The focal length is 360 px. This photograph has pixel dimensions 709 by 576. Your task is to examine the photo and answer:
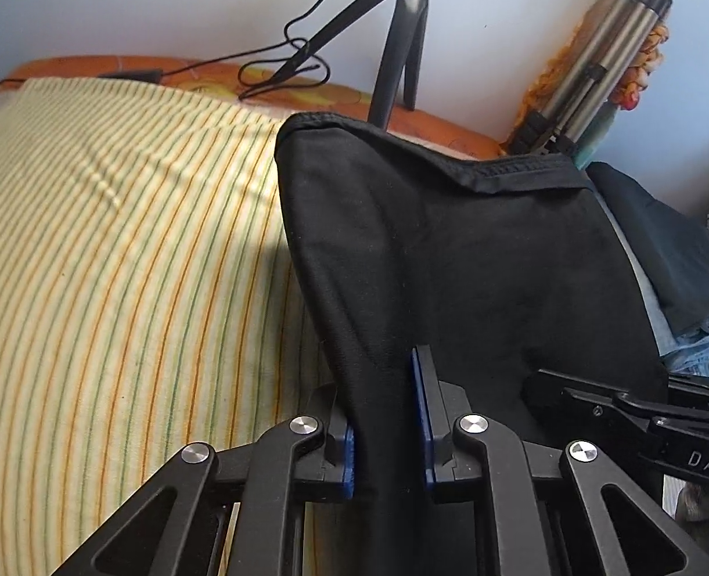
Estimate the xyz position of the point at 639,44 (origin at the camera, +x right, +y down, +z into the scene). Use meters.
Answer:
(0.289, -0.249, 0.213)

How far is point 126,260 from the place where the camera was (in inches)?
6.18

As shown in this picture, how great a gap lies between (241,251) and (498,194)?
13.4cm

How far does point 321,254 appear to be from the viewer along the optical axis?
0.369ft

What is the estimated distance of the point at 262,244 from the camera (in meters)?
0.190

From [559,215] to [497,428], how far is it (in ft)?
0.394

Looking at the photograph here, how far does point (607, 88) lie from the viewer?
26.1 centimetres

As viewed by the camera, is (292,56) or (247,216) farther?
(292,56)

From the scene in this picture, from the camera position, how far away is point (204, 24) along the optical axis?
26.2 cm

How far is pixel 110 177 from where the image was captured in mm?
178

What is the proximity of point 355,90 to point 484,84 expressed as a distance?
14.8 cm

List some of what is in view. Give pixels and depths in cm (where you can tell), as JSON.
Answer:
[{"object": "striped bed sheet", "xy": [104, 256], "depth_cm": 15.4}, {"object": "pants", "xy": [453, 249]}]

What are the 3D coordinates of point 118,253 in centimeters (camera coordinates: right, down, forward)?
(-12.4, -1.5, 15.7)

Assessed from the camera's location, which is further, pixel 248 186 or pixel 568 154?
pixel 568 154

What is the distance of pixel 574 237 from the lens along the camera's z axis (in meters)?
0.145

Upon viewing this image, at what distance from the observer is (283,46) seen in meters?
0.286

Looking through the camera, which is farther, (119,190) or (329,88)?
(329,88)

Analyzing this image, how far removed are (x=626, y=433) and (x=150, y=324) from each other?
0.197m
